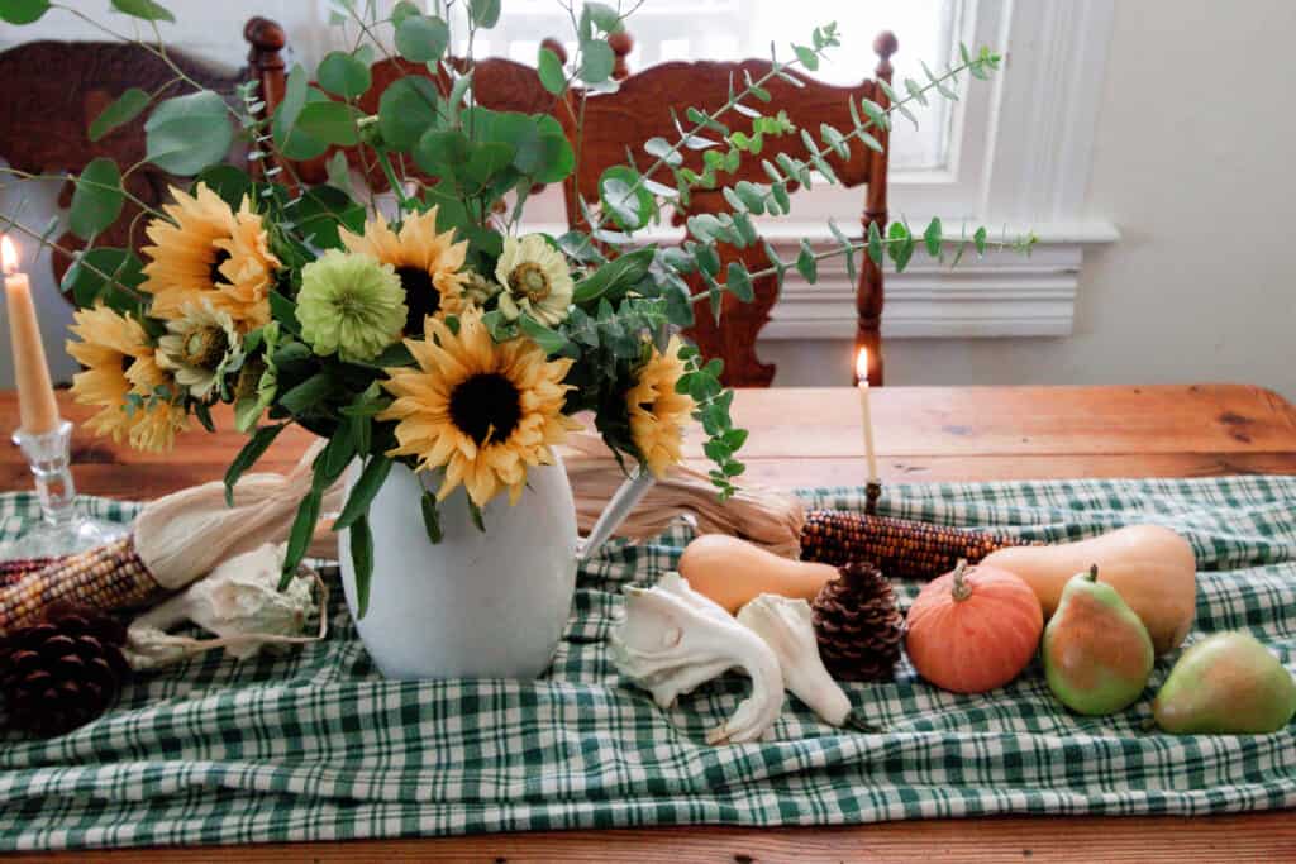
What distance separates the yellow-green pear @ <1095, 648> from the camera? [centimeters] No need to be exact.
About 117 centimeters
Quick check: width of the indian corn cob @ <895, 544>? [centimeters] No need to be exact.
About 4 centimeters
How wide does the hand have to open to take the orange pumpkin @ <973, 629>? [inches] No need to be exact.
About 3 inches
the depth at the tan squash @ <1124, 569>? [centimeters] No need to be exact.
About 123 centimeters
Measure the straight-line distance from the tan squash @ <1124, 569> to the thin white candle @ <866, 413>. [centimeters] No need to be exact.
About 23 centimeters
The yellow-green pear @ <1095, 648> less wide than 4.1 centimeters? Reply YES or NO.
NO
